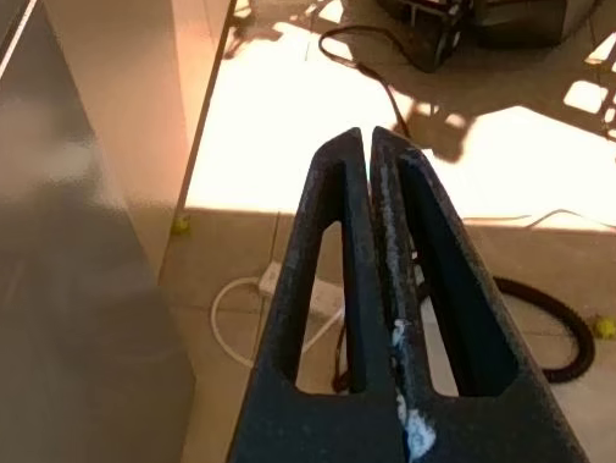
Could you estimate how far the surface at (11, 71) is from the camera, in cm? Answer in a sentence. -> Measured from the camera, the surface at (11, 71) is 55.1cm away.
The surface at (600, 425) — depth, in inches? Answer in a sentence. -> The camera sees the surface at (600, 425) at a depth of 45.0in.
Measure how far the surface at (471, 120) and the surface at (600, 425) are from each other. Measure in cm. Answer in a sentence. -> From the surface at (471, 120) to the surface at (600, 425) it is 60.0cm.
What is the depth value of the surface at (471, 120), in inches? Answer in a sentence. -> Along the camera's viewing axis, the surface at (471, 120) is 58.2in out.
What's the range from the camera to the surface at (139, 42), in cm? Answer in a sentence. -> The camera sees the surface at (139, 42) at a depth of 106.0cm.
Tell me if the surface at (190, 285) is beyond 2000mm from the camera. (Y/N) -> N
